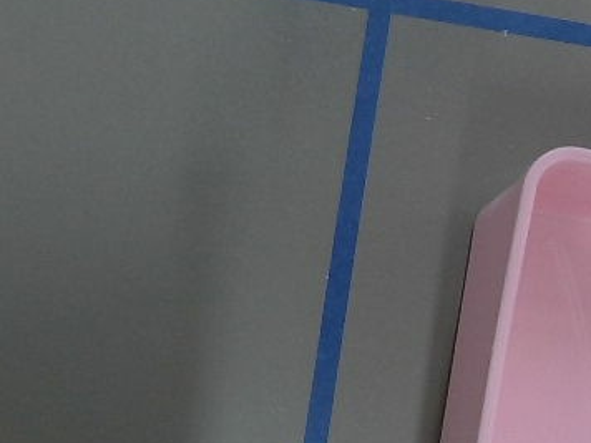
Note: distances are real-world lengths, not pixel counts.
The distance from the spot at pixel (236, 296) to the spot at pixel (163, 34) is 5 inches.
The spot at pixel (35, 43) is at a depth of 13 inches.
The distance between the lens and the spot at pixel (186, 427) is 13 inches.
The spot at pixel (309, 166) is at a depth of 13 inches.
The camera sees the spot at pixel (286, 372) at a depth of 13 inches.
